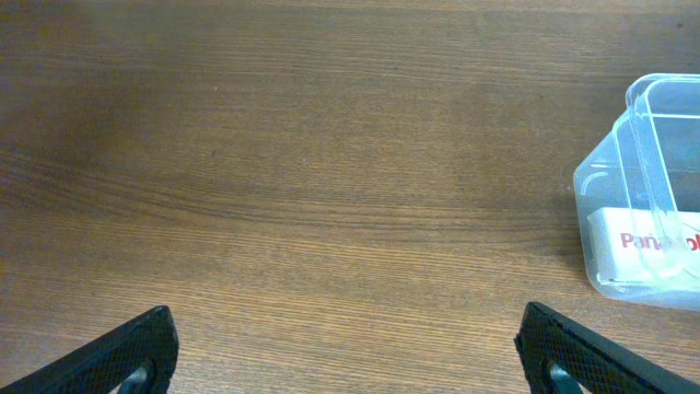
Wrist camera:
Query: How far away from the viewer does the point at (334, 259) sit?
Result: Approximately 29.3 centimeters.
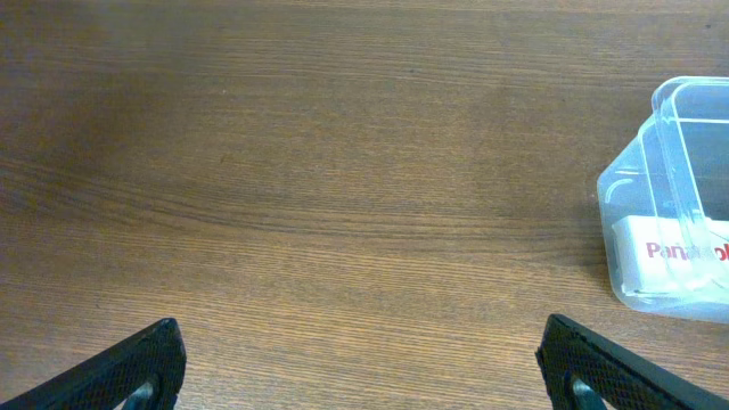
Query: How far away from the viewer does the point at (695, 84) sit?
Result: Approximately 21.8 centimeters.
